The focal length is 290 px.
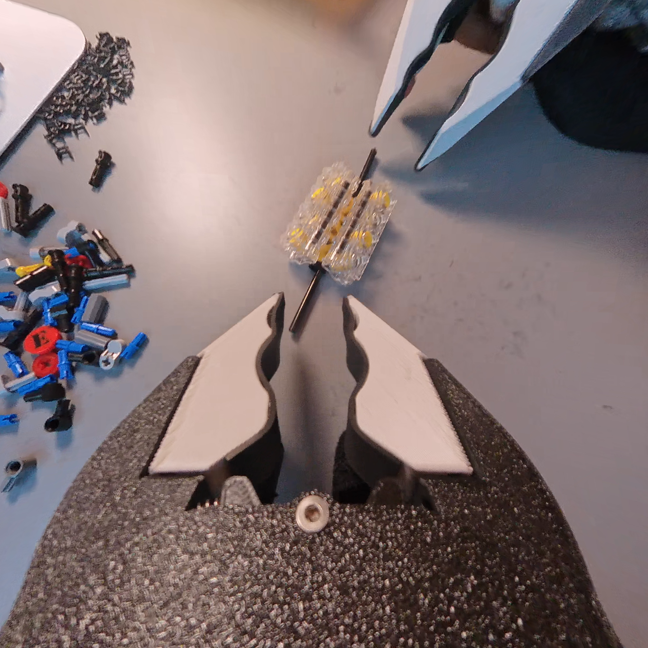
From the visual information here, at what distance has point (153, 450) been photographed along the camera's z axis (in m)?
0.07

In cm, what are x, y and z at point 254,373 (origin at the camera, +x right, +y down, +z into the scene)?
(-2.1, 1.5, 8.7)

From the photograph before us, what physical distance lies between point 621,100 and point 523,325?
21.2 centimetres

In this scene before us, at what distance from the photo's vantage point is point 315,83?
23.6cm

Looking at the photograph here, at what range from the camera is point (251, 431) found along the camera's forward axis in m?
0.07

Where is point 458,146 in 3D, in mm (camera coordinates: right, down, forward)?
(106, -139, 234)

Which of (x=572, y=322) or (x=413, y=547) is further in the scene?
(x=572, y=322)

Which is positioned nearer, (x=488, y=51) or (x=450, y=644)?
(x=450, y=644)

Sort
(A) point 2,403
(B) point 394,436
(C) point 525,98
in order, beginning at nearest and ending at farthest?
(B) point 394,436 < (A) point 2,403 < (C) point 525,98

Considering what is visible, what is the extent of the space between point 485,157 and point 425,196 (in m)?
0.07

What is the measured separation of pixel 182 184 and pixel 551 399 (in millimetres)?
274

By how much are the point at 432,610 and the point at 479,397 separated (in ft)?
0.51

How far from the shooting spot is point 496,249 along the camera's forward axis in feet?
0.68

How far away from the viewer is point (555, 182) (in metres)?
0.23

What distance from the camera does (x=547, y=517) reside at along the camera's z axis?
0.06m

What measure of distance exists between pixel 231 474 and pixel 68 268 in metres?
0.17

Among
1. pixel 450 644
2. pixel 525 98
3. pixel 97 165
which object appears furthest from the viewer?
pixel 525 98

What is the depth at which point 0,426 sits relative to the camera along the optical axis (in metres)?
0.14

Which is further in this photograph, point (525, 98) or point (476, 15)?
point (525, 98)

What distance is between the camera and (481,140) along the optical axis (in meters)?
0.24

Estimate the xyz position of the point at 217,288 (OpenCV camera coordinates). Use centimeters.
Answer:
(-6.6, -2.1, 17.6)

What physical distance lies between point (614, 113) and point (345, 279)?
0.866 ft

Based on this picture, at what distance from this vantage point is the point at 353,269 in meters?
0.17
